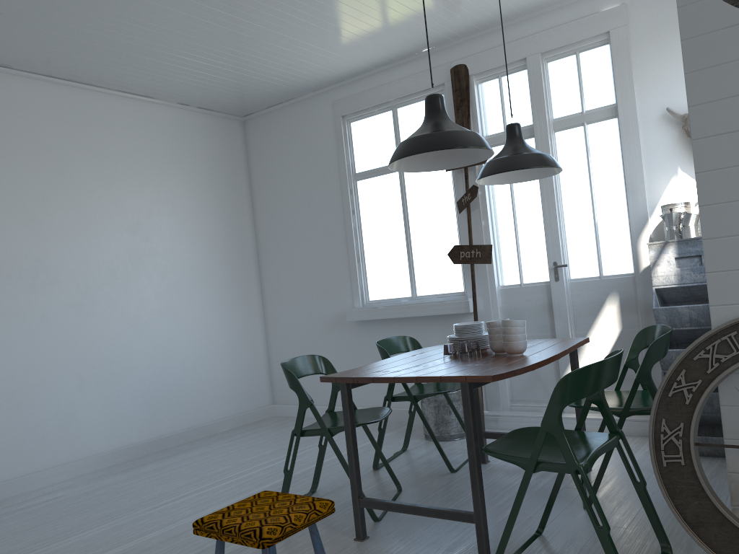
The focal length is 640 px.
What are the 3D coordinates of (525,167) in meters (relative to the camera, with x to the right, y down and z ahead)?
(1.11, -0.86, 4.55)

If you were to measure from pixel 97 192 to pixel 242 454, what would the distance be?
289cm

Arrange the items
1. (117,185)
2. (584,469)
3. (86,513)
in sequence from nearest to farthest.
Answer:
(584,469)
(86,513)
(117,185)

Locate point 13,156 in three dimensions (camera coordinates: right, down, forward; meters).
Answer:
(-3.12, -1.16, 5.61)

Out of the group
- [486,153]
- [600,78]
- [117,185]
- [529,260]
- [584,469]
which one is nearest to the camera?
[584,469]

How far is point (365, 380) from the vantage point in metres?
3.44

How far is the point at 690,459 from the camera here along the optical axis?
279 centimetres

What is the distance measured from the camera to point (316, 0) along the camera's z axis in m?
4.96

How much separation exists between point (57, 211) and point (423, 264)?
3513mm

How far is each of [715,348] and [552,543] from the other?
4.24ft

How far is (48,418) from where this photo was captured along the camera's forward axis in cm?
566

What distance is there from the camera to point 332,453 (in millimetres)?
5639

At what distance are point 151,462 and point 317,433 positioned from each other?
2.81 metres

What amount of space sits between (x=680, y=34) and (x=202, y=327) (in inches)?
219

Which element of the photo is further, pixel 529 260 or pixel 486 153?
pixel 529 260

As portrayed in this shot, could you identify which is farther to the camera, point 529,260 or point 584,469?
point 529,260

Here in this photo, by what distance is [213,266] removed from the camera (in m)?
7.29

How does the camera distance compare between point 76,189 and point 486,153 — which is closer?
point 486,153

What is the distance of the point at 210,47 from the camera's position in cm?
564

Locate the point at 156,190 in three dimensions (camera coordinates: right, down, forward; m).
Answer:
(-2.25, -1.04, 6.76)

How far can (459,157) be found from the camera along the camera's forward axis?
13.7 ft

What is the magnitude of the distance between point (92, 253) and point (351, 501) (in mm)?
3594

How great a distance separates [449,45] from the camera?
611 centimetres
